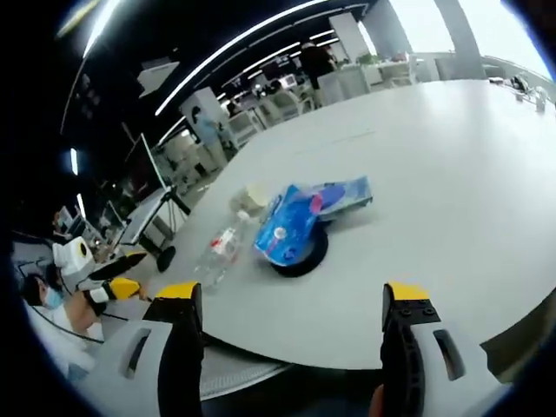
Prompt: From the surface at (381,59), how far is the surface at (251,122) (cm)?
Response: 298.5 cm

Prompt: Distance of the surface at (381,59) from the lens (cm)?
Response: 251.1 cm

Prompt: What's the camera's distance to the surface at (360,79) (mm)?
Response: 1279 mm

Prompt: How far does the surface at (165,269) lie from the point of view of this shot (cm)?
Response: 46.4 cm

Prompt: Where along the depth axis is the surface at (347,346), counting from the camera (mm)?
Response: 157 mm

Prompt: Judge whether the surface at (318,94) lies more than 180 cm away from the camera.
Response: Yes

